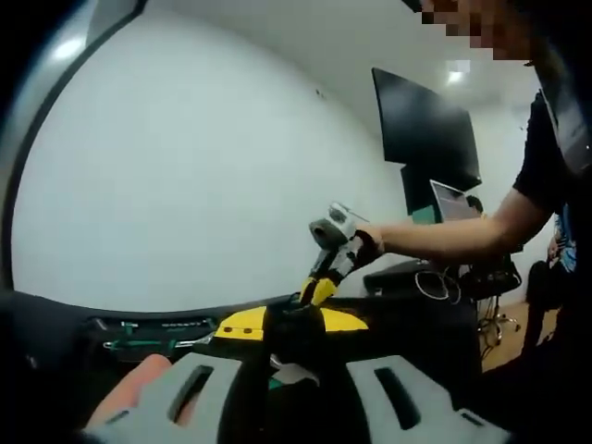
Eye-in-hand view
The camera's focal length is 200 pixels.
Q1. Can you tell how far the spot at pixel (216, 116) is from the camera, in millimetres?
A1. That's 725 millimeters.

Q2. Camera-to-spot at pixel (318, 210) range, in millimetres?
A2. Close to 1071 millimeters.

Q3. i need the depth for the spot at pixel (307, 178)
In millimetres, please.
A3. I'd estimate 1064 millimeters.

Q4. Which one is farther, camera-wise: the spot at pixel (446, 99) or the spot at pixel (319, 160)?
A4. The spot at pixel (319, 160) is deeper.

Q5. Check whether the distance from the camera to the spot at pixel (320, 120) is below 700 millimeters. (yes/no)
A5. No.

Q6. How far is the spot at pixel (172, 285) from me, looking through this camera, in millimetres?
A6. It's roughly 492 millimeters from the lens.

Q7. Could you tell me how far apart the spot at pixel (446, 99) and the spot at pixel (307, 178) really are, in millimetres?
A7. Roughly 894 millimeters.

